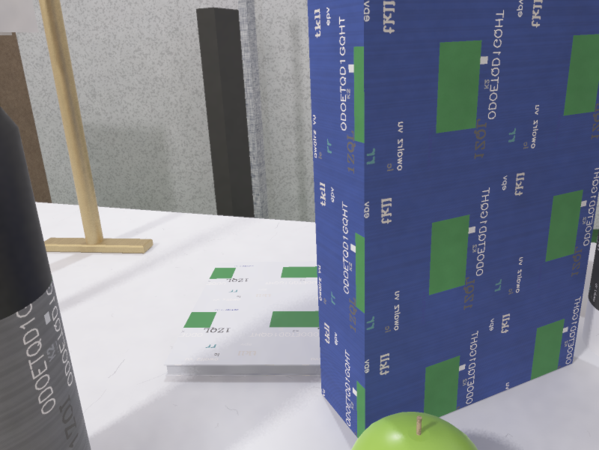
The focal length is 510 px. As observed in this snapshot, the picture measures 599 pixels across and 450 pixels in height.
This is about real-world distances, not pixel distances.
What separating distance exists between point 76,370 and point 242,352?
0.489 feet

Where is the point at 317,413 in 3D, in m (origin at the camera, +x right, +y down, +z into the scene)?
(0.014, 0.143, 0.389)

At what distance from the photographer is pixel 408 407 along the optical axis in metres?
0.361

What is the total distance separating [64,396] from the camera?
0.878ft

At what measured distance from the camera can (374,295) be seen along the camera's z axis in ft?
1.044

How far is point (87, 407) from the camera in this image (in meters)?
0.408

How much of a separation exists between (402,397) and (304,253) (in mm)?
346

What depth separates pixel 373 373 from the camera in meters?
0.337

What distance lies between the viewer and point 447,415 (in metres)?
0.381

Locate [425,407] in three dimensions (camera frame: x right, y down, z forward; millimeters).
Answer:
(91, 131, 369)

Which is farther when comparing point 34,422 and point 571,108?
point 571,108

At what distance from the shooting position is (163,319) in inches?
21.10

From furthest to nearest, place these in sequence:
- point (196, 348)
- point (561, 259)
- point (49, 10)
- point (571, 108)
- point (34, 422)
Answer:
point (49, 10), point (196, 348), point (561, 259), point (571, 108), point (34, 422)

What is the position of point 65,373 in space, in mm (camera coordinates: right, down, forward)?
(-123, 78, 270)

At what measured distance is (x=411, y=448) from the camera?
0.844ft

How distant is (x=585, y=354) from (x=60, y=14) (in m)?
0.680

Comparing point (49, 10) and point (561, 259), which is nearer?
point (561, 259)

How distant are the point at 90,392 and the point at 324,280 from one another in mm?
224

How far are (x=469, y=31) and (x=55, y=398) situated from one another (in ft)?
0.977

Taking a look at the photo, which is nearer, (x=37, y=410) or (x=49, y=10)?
(x=37, y=410)

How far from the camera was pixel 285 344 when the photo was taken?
460 mm

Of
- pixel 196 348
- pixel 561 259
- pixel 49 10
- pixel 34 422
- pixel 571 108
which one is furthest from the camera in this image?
pixel 49 10

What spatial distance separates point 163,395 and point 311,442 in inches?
5.21
